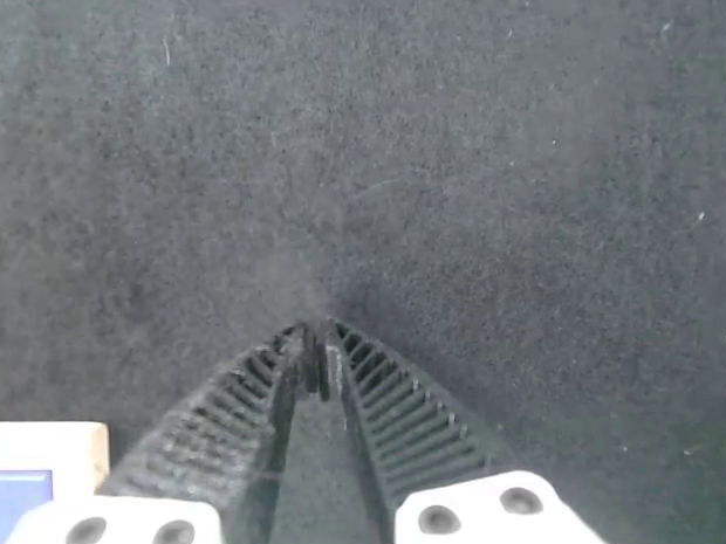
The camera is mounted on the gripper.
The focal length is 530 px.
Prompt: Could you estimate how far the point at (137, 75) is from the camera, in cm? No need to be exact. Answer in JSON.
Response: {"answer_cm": 14}

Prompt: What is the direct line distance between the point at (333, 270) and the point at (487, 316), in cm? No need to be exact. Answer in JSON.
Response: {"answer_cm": 4}

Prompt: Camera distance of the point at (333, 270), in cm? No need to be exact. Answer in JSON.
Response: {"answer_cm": 14}

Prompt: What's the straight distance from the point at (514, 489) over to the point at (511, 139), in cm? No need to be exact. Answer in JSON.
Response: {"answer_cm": 9}

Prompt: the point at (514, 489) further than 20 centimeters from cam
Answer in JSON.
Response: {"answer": false}

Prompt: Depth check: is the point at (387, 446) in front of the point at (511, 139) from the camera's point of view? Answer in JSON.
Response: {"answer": true}

